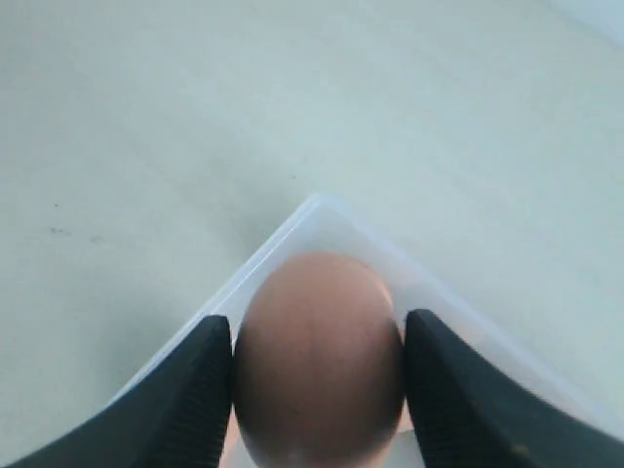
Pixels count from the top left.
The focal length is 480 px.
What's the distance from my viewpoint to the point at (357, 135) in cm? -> roughly 30.7 cm
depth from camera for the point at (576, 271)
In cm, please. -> roughly 27.6 cm
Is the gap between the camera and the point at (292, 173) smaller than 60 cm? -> yes
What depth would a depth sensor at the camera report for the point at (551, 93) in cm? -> roughly 31.4 cm
